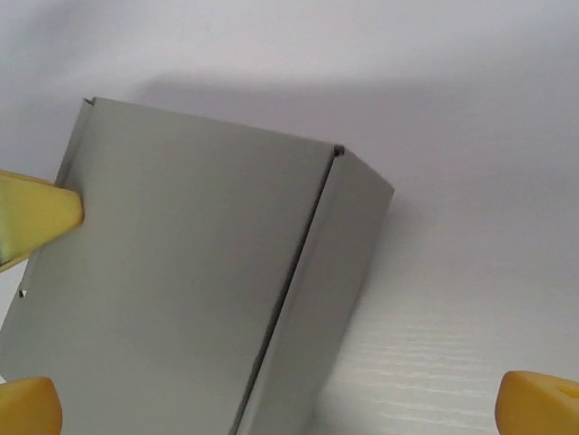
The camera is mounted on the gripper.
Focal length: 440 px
[request] I wonder if the surface at [454, 72] is further away from the camera than the paper box near [181, 298]. (yes/no)
[reply] Yes
[request] How far back from the lens is the surface at [237, 425] in centimeters?
[reply] About 12.7 cm
[request] How far into the scene is the surface at [424, 64], counting from the camera in centimeters?
[reply] About 17.8 cm
[request] Tell me which of the surface at [333, 10] and the surface at [319, 431] sits nearer to the lens.
[reply] The surface at [319, 431]
[request] What's the distance to the surface at [329, 388] from the camera position in centimeters?
[reply] About 16.7 cm
[request] At what distance from the camera does the surface at [467, 232] appear in centimeters?
[reply] About 15.7 cm
[request] How long would a straight line from the paper box near [181, 298] to the surface at [237, 425] be in centimeters?
[reply] About 4.4 cm
